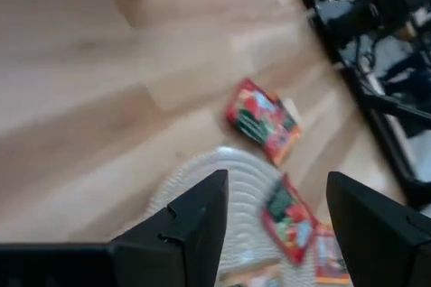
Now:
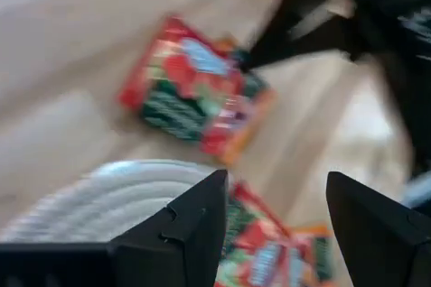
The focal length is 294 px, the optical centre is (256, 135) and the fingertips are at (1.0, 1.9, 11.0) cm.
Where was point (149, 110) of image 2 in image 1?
[240, 123]
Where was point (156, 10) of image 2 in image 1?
[240, 75]
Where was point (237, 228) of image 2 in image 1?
[286, 203]
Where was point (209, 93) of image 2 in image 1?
[268, 120]
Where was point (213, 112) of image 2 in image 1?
[270, 131]
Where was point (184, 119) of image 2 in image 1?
[257, 131]
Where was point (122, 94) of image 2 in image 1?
[226, 113]
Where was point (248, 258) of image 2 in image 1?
[294, 225]
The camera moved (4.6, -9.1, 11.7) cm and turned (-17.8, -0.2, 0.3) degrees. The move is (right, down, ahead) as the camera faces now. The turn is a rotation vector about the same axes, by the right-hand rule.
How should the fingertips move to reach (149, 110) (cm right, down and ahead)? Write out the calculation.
In image 1: (240, 123)
Lens distortion: small
Without the rotation = (240, 123) rotated by (17.8, 0.2, -0.3) degrees = (240, 27)
Disparity in x = 240 - 149 = 91 px
Pixels from centre = 240 - 256 = -16 px
Depth = (focal length * move right - pixels from centre * move ahead) / disparity = (294 * 4.6 - (-16) * 11.7) / 91 = (1352.4 - (-187.2)) / 91 = 1539.6 / 91 = 16.9 cm
Right of the camera = (x - centre x) * depth / focal length = (149 - 256) * 16.9 / 294 = -6.2 cm
Down from the camera = (y - centre y) * depth / focal length = (110 - 135) * 16.9 / 294 = -1.4 cm
From the fingertips = (right, down, depth) - fingertips = (-6.2, -1.4, 16.9) - (1.0, 1.9, 11.0) = (-7.2, -3.3, 5.9) cm
Between the fingers? no
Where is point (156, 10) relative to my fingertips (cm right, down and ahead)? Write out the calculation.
In image 1: (240, 75)
Lens distortion: small
Without the rotation = (240, 75) rotated by (17.8, 0.2, -0.3) degrees = (239, -30)
Disparity in x = 239 - 156 = 83 px
Pixels from centre = 239 - 256 = -17 px
Depth = (focal length * move right - pixels from centre * move ahead) / disparity = (294 * 4.6 - (-17) * 11.7) / 83 = (1352.4 - (-198.9)) / 83 = 1551.3 / 83 = 18.7 cm
Right of the camera ≈ -6.4 cm
Down from the camera ≈ -8.1 cm
From the fingertips = (right, down, depth) - fingertips = (-6.4, -8.1, 18.7) - (1.0, 1.9, 11.0) = (-7.4, -10.0, 7.7) cm
Between the fingers? no
